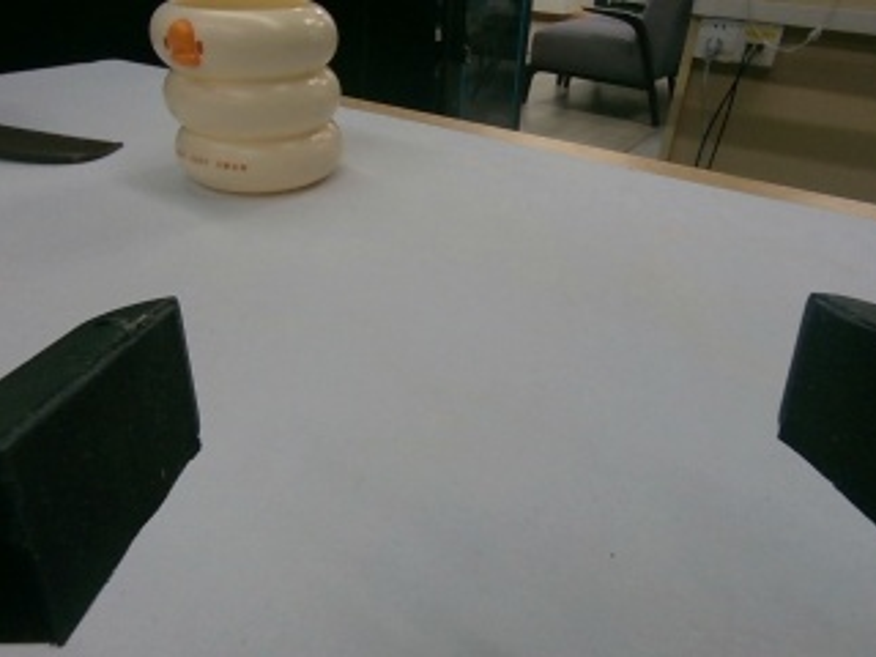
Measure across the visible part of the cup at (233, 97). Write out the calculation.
True size: about 9.9 cm
Edges: (165, 97), (340, 97)
Apparent size = 340 - 165 = 175 px
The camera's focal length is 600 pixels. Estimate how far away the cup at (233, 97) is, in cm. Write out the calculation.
Depth = focal length * true size / apparent size = 600 * 9.9 / 175 = 33.9 cm
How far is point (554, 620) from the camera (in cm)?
14.3
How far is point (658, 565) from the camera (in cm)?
15.7
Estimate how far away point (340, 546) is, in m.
0.16
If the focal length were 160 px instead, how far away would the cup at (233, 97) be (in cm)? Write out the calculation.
Depth = focal length * true size / apparent size = 160 * 9.9 / 175 = 9.1 cm
